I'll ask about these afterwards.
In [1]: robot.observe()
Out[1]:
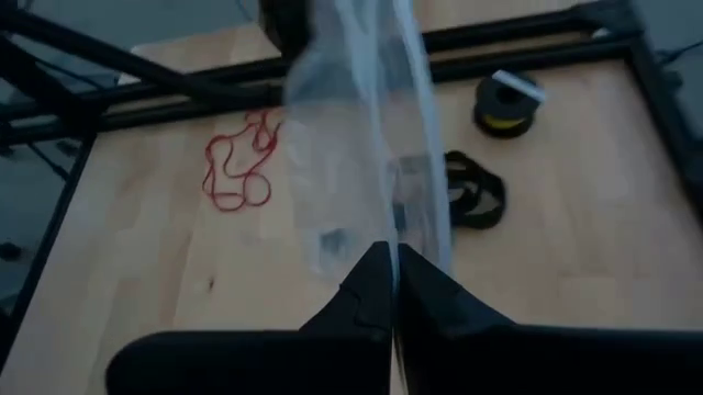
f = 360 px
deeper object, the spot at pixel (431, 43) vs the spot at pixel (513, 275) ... spot at pixel (431, 43)
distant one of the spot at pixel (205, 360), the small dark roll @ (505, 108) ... small dark roll @ (505, 108)
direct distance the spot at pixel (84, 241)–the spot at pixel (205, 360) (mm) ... 537
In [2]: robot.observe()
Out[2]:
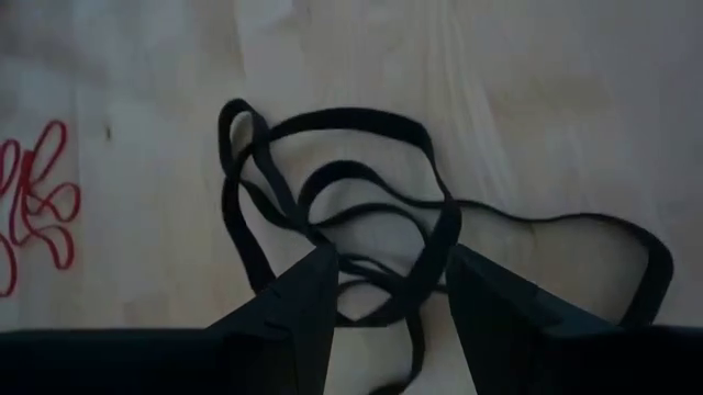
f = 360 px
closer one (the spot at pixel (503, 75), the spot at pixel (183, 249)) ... spot at pixel (503, 75)
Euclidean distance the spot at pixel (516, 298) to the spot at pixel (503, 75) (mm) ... 132
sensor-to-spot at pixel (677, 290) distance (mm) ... 132
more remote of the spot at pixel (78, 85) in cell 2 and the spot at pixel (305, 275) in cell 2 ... spot at pixel (78, 85) in cell 2
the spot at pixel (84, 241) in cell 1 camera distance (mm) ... 454
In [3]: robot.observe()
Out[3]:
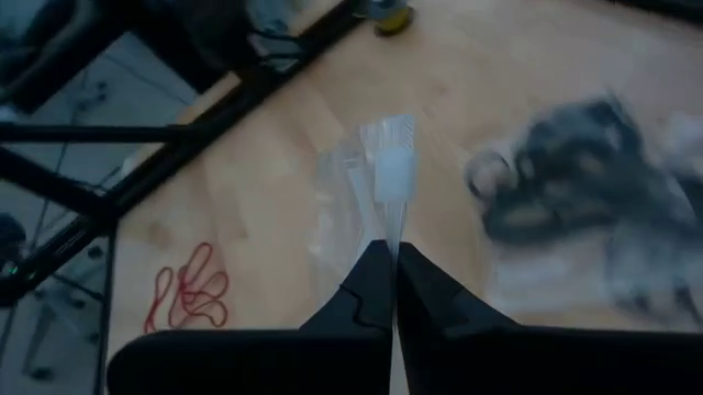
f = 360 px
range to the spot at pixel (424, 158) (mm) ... 380
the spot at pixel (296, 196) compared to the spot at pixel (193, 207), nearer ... spot at pixel (296, 196)
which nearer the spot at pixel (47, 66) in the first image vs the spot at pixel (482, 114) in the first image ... spot at pixel (482, 114) in the first image
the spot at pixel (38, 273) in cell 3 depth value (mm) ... 660
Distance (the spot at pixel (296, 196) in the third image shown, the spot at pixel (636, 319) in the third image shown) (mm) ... 344
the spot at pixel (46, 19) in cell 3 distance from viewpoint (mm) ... 832
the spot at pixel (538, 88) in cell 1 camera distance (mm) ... 376
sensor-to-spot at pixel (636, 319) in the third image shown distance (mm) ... 230
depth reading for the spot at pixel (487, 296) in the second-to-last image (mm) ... 76
